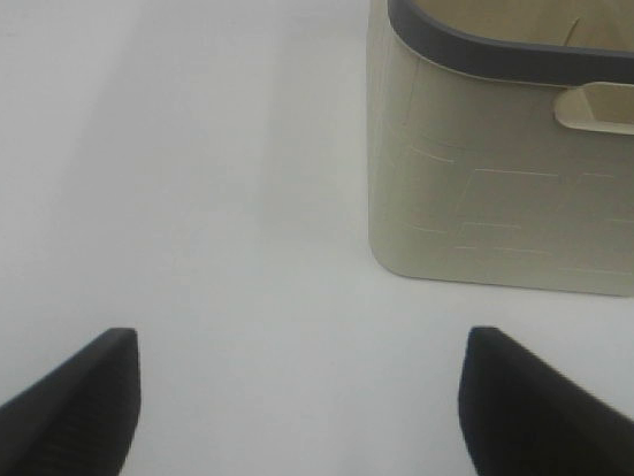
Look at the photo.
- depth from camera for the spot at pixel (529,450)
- About 0.094 meters
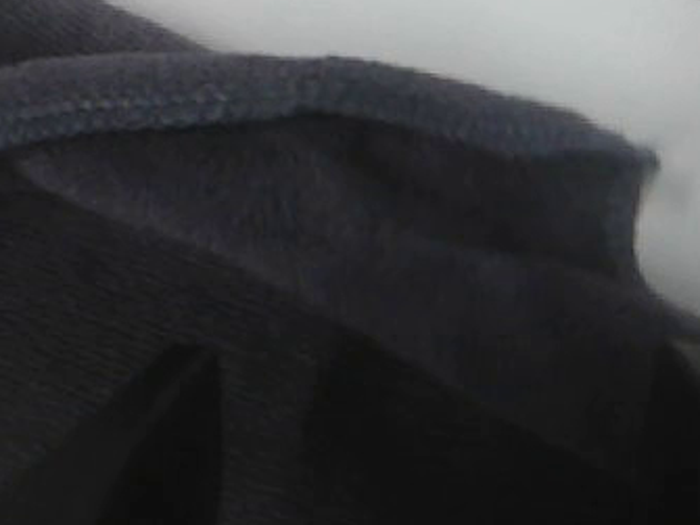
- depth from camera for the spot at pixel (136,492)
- About 0.094 meters
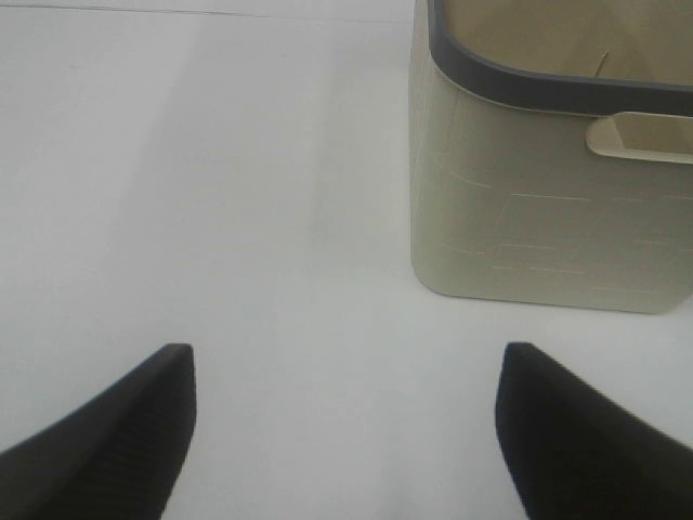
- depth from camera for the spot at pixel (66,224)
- About 0.442 meters
